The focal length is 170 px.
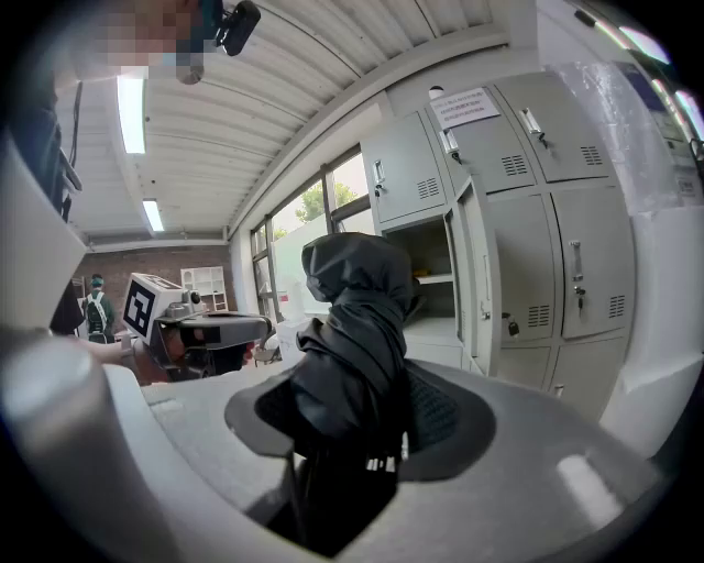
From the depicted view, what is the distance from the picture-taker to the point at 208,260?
10.732 ft

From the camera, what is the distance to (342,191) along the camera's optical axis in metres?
1.781

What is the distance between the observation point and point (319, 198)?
6.630 feet

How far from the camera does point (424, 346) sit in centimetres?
57.2

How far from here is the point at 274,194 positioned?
89.12 inches

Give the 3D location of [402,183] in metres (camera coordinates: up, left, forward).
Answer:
(0.358, -0.180, 0.564)

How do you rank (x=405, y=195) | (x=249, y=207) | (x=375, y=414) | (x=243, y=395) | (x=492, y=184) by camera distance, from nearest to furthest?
(x=243, y=395) < (x=375, y=414) < (x=492, y=184) < (x=405, y=195) < (x=249, y=207)

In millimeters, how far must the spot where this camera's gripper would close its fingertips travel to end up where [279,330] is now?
1618

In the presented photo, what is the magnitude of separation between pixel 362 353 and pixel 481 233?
343 millimetres

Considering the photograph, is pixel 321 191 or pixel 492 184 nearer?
pixel 492 184

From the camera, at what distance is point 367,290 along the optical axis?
0.366 feet

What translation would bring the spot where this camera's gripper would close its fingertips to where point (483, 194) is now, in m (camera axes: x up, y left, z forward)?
(0.211, -0.248, 0.139)

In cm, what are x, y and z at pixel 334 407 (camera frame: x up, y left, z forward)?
(-7.0, 1.0, 7.7)

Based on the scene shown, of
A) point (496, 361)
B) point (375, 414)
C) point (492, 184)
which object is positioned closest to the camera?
point (375, 414)

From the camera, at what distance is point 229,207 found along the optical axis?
2769mm

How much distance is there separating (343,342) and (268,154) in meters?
2.631

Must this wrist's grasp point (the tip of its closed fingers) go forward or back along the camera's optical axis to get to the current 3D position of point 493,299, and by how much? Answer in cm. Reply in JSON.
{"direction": "forward", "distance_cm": 14.5}

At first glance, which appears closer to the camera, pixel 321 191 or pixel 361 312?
pixel 361 312

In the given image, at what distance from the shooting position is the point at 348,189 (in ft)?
5.682

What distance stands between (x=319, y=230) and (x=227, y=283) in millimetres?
3236

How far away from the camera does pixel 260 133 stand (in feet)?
4.560

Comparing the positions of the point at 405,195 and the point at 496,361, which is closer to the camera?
the point at 496,361

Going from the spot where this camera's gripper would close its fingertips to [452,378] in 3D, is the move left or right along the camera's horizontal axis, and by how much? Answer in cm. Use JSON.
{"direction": "right", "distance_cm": 5.9}

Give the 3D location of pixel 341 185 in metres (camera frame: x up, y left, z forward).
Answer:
(1.080, 0.146, 1.783)

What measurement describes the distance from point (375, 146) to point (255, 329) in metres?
0.793

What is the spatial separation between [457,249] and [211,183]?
321.8 centimetres

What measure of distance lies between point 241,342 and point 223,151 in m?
2.529
